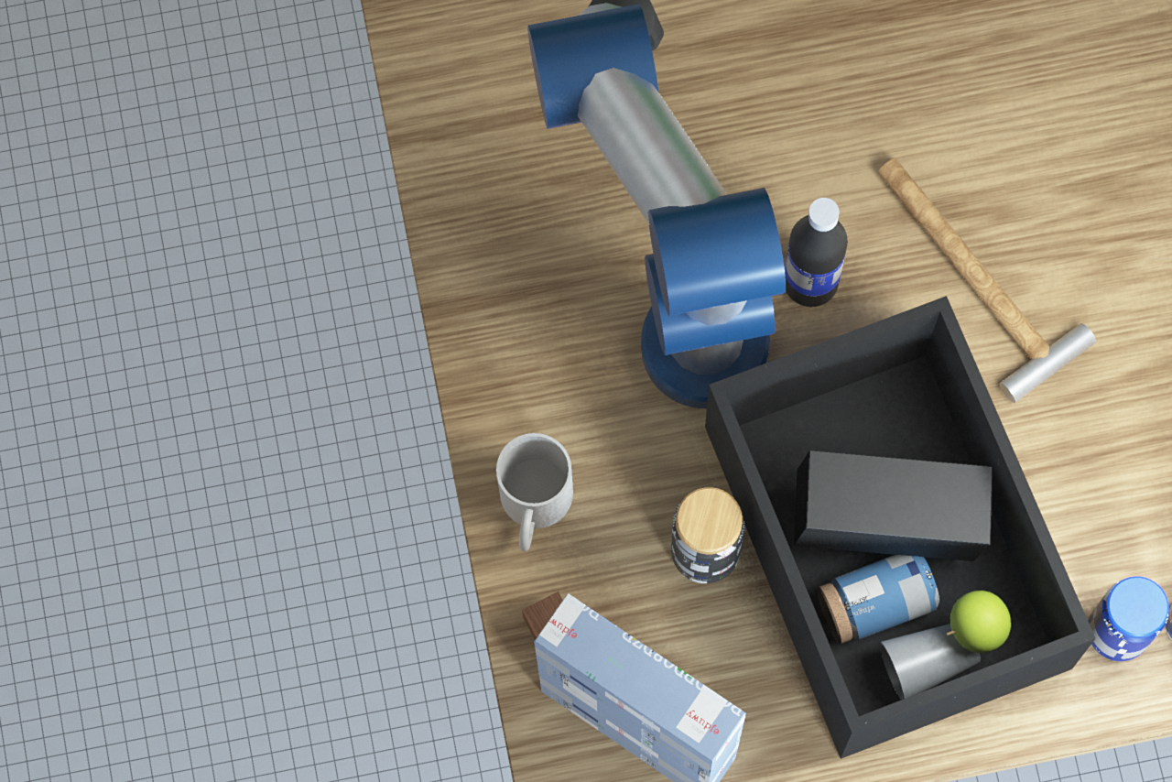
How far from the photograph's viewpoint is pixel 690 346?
316.3cm

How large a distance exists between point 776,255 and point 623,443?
1.444 feet

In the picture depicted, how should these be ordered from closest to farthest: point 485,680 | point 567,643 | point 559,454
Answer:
point 567,643
point 559,454
point 485,680

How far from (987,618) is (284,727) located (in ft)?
4.189

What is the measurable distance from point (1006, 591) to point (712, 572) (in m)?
0.314

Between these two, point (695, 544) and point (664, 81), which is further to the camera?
point (664, 81)

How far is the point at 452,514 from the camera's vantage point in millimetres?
4211

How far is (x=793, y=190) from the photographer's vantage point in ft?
11.206

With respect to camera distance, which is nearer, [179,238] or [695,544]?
[695,544]

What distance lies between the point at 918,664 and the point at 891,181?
0.537 meters

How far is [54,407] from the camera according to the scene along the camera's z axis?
425.7 cm

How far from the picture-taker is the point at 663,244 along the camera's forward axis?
2.964 m

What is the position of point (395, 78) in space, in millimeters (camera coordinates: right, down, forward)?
(-210, -343, 3455)

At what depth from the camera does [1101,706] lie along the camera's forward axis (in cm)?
326.3

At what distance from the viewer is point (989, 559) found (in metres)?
3.302

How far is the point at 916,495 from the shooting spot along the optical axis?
3182 millimetres

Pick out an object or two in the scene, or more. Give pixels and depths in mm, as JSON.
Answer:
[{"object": "jar", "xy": [878, 597], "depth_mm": 3224}, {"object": "hammer", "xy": [990, 292], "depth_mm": 3356}]

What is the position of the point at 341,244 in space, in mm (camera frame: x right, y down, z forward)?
(-334, -200, 4313)
